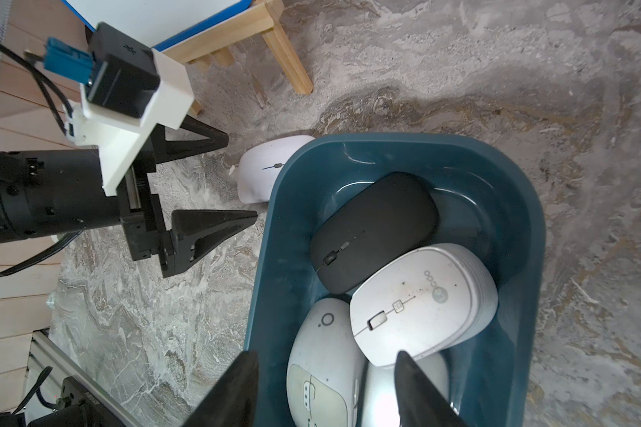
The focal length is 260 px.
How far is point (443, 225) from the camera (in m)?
0.201
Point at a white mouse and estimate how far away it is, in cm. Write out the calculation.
Position in the image: (326, 358)
Endpoints: (288, 368), (361, 379)
Size in the image = sqrt((361 - 288)^2 + (379 - 368)^2) = 74 px
Physical size: about 6.1 cm
Distance from the camera = focal length * physical size / size in the image = 260 * 6.1 / 74 = 21.4 cm
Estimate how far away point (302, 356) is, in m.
0.208
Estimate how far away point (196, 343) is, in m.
0.325
